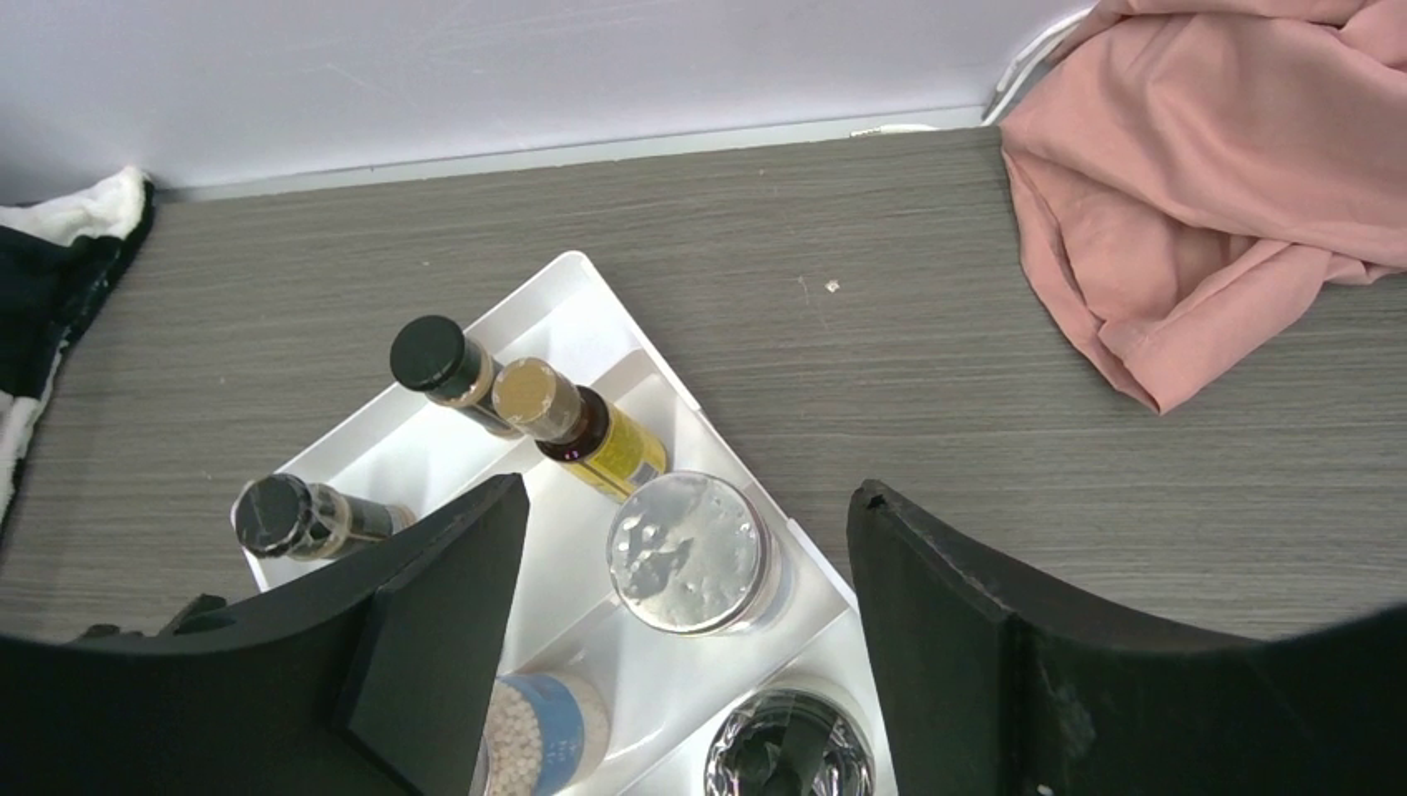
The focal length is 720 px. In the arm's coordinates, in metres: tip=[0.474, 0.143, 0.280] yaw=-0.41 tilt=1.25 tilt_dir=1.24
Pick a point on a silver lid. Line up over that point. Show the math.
Silver lid: at (686, 546)
Where the gripper would land: (752, 569)
Error right in the image ~ -0.022 m
Error up in the image ~ 0.009 m
Image right, in the arm's axes = (cos(yaw), sin(yaw)) = (cos(-0.41), sin(-0.41)) = (0.917, -0.399)
Image up, in the arm's axes = (-sin(yaw), cos(yaw)) = (0.399, 0.917)
Move = error right * image right + error up * image up = -0.022 * (0.917, -0.399) + 0.009 * (0.399, 0.917) = (-0.017, 0.017) m
New position = tip + move = (0.474, 0.143) + (-0.017, 0.017) = (0.457, 0.160) m
Distance to move = sqrt((-0.017)**2 + 0.017**2) = 0.024 m
Already lined up (within 0.02 m)? 0.024 >= 0.02, so no
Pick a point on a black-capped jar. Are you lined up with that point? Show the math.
Black-capped jar: at (447, 368)
Where the gripper would land: (752, 569)
Error right in the image ~ -0.154 m
Error up in the image ~ 0.108 m
Image right, in the arm's axes = (cos(yaw), sin(yaw)) = (cos(-0.41), sin(-0.41)) = (0.917, -0.399)
Image up, in the arm's axes = (-sin(yaw), cos(yaw)) = (0.399, 0.917)
Move = error right * image right + error up * image up = -0.154 * (0.917, -0.399) + 0.108 * (0.399, 0.917) = (-0.098, 0.160) m
New position = tip + move = (0.474, 0.143) + (-0.098, 0.160) = (0.376, 0.303) m
Distance to move = sqrt((-0.098)**2 + 0.160**2) = 0.188 m
Lined up (within 0.02 m)? 0.188 >= 0.02, so no
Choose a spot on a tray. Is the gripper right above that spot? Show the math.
Tray: at (407, 455)
Where the gripper would land: (752, 569)
Error right in the image ~ -0.241 m
Error up in the image ~ 0.100 m
Image right, in the arm's axes = (cos(yaw), sin(yaw)) = (cos(-0.41), sin(-0.41)) = (0.917, -0.399)
Image up, in the arm's axes = (-sin(yaw), cos(yaw)) = (0.399, 0.917)
Move = error right * image right + error up * image up = -0.241 * (0.917, -0.399) + 0.100 * (0.399, 0.917) = (-0.181, 0.188) m
New position = tip + move = (0.474, 0.143) + (-0.181, 0.188) = (0.293, 0.331) m
Distance to move = sqrt((-0.181)**2 + 0.188**2) = 0.261 m
Lined up (within 0.02 m)? 0.261 >= 0.02, so no
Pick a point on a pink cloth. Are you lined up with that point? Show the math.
Pink cloth: at (1203, 141)
Where the gripper would land: (752, 569)
Error right in the image ~ 0.216 m
Error up in the image ~ 0.204 m
Image right, in the arm's axes = (cos(yaw), sin(yaw)) = (cos(-0.41), sin(-0.41)) = (0.917, -0.399)
Image up, in the arm's axes = (-sin(yaw), cos(yaw)) = (0.399, 0.917)
Move = error right * image right + error up * image up = 0.216 * (0.917, -0.399) + 0.204 * (0.399, 0.917) = (0.279, 0.101) m
New position = tip + move = (0.474, 0.143) + (0.279, 0.101) = (0.753, 0.244) m
Distance to move = sqrt(0.279**2 + 0.101**2) = 0.297 m
Lined up (within 0.02 m)? 0.297 >= 0.02, so no
